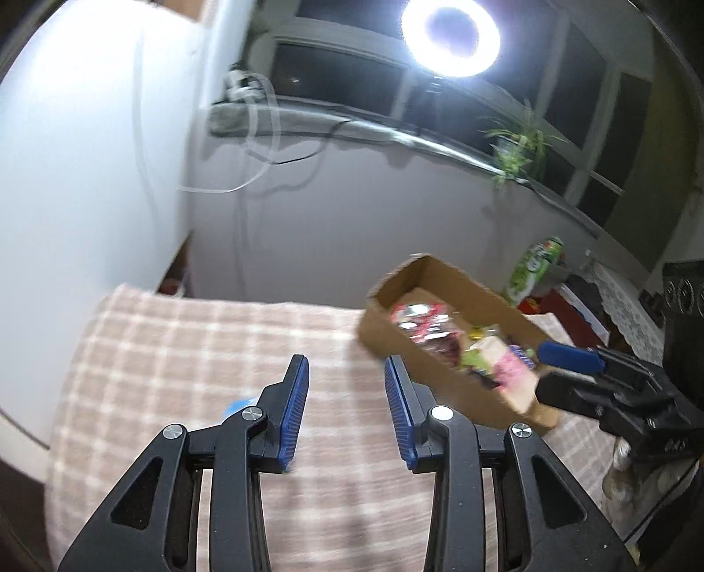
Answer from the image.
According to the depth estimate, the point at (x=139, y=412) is 0.175 m from the camera.
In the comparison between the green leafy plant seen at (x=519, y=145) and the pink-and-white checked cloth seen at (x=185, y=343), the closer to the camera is the pink-and-white checked cloth.
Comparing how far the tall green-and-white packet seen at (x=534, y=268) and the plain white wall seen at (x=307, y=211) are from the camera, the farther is the tall green-and-white packet.
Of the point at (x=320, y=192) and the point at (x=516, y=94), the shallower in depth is the point at (x=320, y=192).
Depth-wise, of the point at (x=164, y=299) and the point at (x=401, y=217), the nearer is the point at (x=164, y=299).
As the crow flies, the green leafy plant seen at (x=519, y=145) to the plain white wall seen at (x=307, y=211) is 0.625 m.
